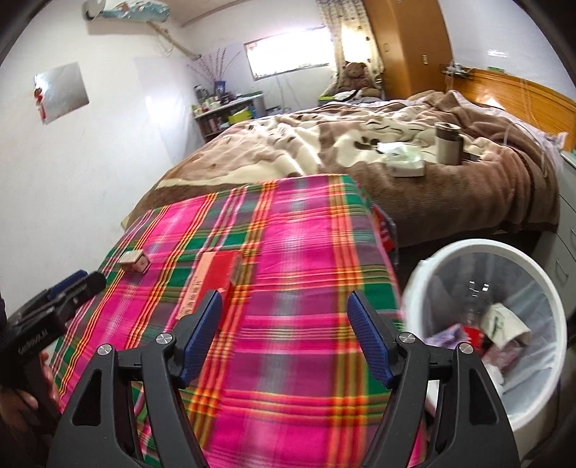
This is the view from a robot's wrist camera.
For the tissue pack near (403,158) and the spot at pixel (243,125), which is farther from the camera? Between the tissue pack near (403,158) and the spot at pixel (243,125), the more distant from the lens is the spot at pixel (243,125).
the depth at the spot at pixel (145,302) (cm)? The spot at pixel (145,302) is at a depth of 27.8 cm.
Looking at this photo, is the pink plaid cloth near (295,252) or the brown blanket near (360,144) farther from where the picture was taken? Comparing the pink plaid cloth near (295,252) with the brown blanket near (360,144), the object at greater depth is the brown blanket.
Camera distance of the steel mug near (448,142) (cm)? The camera sees the steel mug near (448,142) at a depth of 46.3 cm.
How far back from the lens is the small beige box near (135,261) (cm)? The small beige box near (135,261) is at a depth of 31.0 cm.
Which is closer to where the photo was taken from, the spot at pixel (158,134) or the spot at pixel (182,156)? Between the spot at pixel (158,134) and the spot at pixel (182,156), the lens is nearest to the spot at pixel (158,134).
